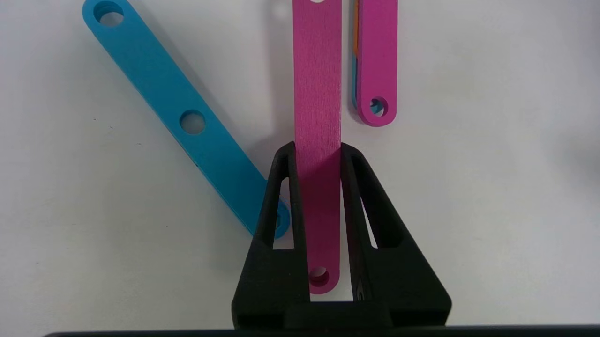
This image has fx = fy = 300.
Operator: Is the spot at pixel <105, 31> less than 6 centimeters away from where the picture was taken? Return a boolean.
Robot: false
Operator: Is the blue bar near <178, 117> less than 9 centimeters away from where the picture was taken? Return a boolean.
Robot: false
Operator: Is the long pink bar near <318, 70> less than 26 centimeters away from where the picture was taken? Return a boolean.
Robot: true
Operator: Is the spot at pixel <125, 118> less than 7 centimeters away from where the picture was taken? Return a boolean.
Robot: false
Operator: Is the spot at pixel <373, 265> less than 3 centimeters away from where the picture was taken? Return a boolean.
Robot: false
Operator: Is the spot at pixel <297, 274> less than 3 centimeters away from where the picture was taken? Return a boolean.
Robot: false
